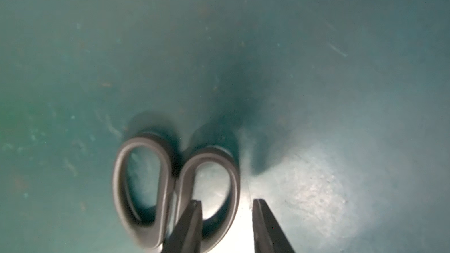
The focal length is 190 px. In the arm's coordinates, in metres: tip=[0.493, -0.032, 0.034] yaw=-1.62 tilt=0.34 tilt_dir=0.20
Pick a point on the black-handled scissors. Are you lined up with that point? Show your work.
Black-handled scissors: pixel (148, 234)
Spot straight below the gripper: (227, 196)
Error right in the picture ≈ -0.047 m
Error up in the picture ≈ -0.022 m
Picture right, in the arm's axes = (cos(yaw), sin(yaw)) = (cos(-1.62), sin(-1.62)) = (-0.049, -0.999)
Picture up, in the arm's axes = (-sin(yaw), cos(yaw)) = (0.999, -0.049)
Move = error right × picture right + error up × picture up = -0.047 × (-0.049, -0.999) + (-0.022) × (0.999, -0.049) = (-0.020, 0.048) m
New position = tip + move = (0.493, -0.032) + (-0.020, 0.048) = (0.473, 0.016) m
Distance to move = √((-0.020)² + 0.048²) = 0.052 m
Lined up (within 0.02 m)? 0.052 ≥ 0.02, so no
